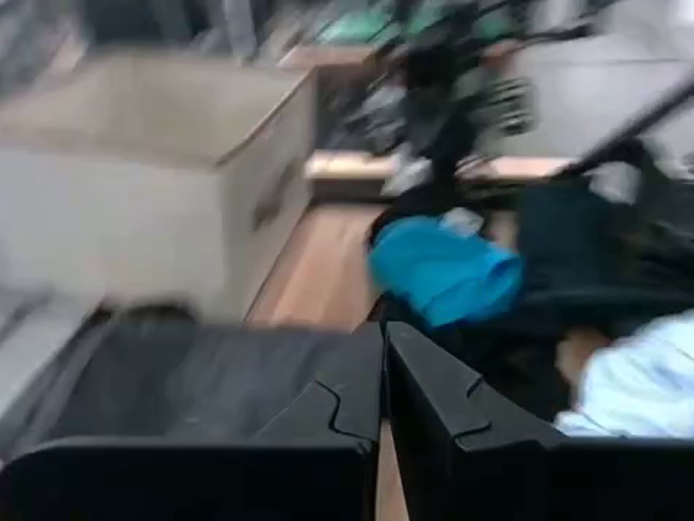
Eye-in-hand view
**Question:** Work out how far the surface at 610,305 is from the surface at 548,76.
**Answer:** about 413.4 cm

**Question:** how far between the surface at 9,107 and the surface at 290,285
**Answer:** about 35.7 cm

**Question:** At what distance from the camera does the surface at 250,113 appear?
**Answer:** about 67.6 cm

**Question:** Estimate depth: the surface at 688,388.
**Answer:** about 33.6 cm

